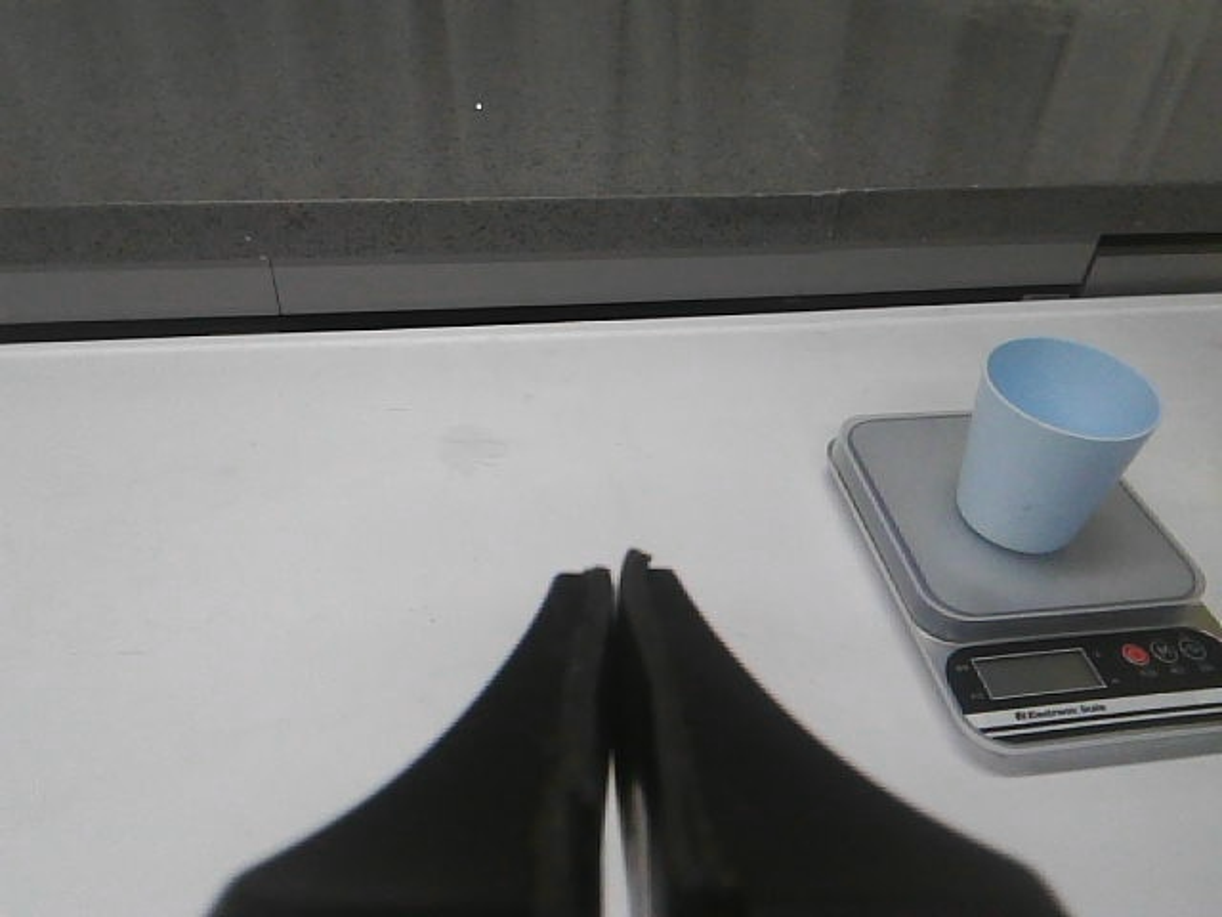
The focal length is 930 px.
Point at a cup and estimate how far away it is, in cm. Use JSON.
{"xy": [1079, 405], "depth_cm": 44.6}
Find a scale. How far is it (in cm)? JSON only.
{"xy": [1075, 658], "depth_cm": 42.3}
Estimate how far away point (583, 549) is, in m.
0.49
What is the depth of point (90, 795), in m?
0.37
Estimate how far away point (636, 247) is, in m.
0.62
